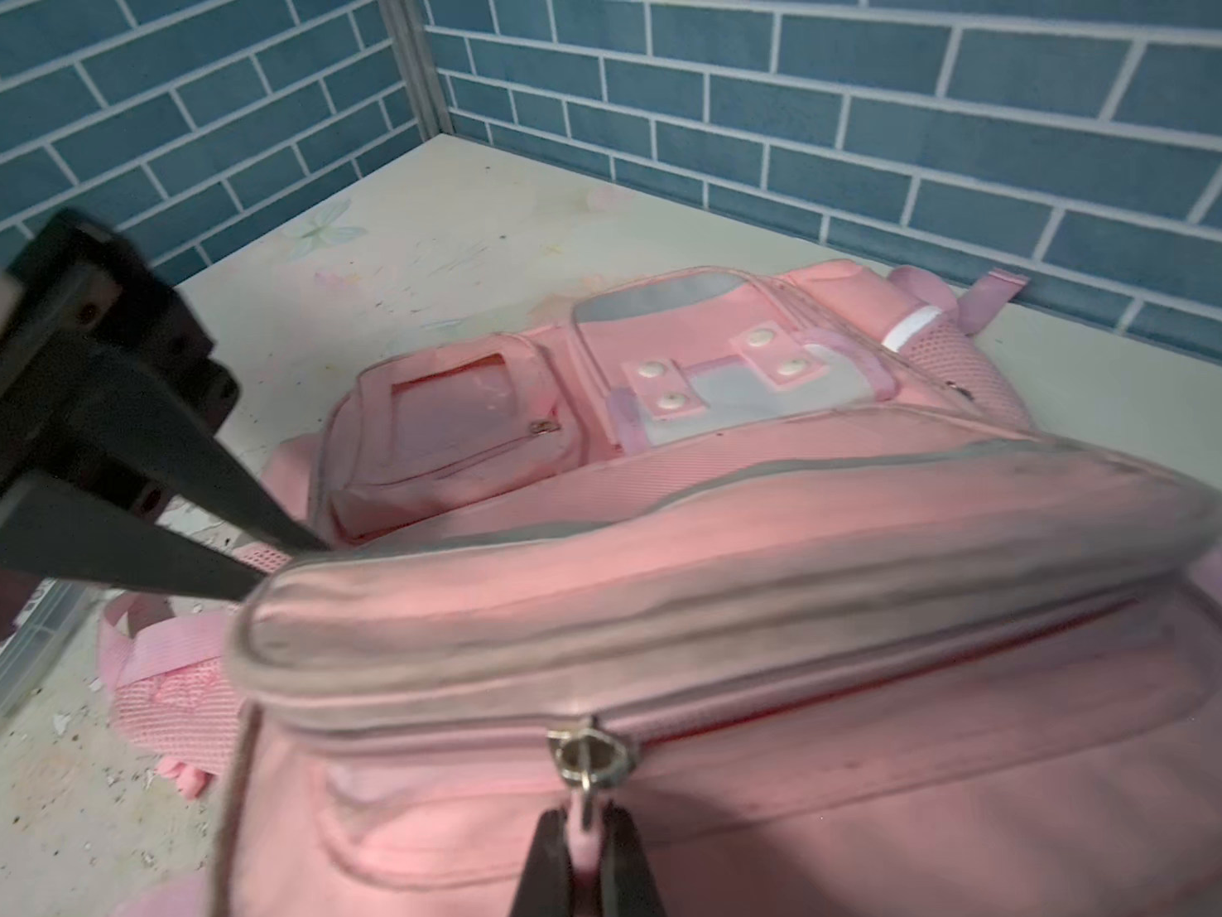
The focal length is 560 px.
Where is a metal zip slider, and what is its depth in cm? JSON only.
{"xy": [594, 760], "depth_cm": 9.2}
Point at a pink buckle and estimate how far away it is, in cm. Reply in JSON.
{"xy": [766, 346], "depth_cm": 29.2}
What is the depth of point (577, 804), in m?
0.09
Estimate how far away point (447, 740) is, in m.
0.10
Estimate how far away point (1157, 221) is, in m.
0.33
